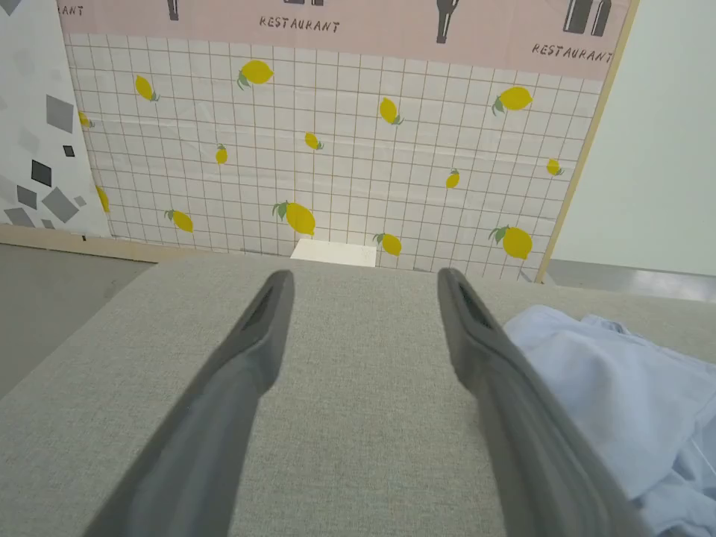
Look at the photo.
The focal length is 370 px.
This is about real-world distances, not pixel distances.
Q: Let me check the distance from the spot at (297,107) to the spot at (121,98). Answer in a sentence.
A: The 3D distance between the spot at (297,107) and the spot at (121,98) comes to 17.2 inches.
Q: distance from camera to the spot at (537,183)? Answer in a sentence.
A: As far as I can tell, the spot at (537,183) is 35.2 inches from the camera.
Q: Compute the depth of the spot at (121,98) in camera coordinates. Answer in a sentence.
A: Seen from the camera, the spot at (121,98) lies at a depth of 33.3 inches.
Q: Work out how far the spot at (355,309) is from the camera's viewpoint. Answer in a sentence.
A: In camera coordinates, the spot at (355,309) has a depth of 15.4 inches.
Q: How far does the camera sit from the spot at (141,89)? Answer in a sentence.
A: Relative to the camera, the spot at (141,89) sits at a depth of 32.9 inches.
